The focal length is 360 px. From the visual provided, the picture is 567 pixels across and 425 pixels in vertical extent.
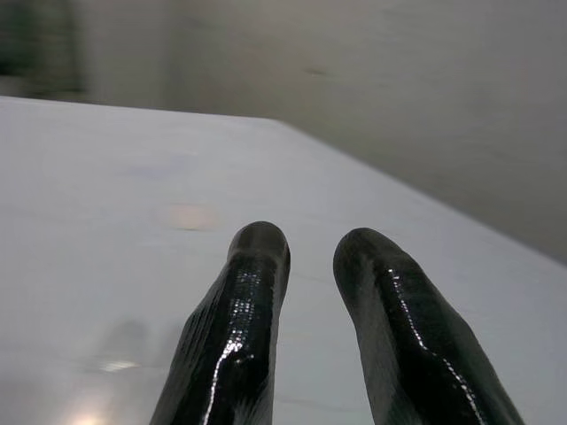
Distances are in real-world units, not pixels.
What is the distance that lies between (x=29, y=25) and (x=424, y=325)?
1291 mm

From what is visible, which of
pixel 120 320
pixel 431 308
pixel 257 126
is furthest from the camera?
pixel 257 126

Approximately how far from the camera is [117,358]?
175 mm

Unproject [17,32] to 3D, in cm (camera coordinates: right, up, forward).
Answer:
(-74.0, 48.5, 95.3)

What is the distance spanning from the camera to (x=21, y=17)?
3.123 ft

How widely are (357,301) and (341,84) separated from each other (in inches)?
36.17

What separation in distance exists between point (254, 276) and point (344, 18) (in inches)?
39.06

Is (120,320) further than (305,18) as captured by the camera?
No

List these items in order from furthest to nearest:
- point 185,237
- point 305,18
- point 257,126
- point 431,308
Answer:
1. point 305,18
2. point 257,126
3. point 185,237
4. point 431,308

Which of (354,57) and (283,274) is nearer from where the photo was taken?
(283,274)

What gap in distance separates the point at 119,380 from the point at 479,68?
89.5 cm

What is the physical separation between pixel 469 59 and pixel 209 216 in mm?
743

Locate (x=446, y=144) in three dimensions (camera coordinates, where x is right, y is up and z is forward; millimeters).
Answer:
(351, 151, 806)

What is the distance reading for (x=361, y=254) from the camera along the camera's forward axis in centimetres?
8.5

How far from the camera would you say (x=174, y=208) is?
1.079ft

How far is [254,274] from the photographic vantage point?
2.79 inches

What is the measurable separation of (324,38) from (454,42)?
33.8cm

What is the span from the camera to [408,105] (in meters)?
0.814

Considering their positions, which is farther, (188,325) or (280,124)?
(280,124)

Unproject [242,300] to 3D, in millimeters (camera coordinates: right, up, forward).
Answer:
(-9, -16, 64)

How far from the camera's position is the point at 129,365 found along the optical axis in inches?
6.81

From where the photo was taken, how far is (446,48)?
790 mm

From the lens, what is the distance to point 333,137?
3.147 feet
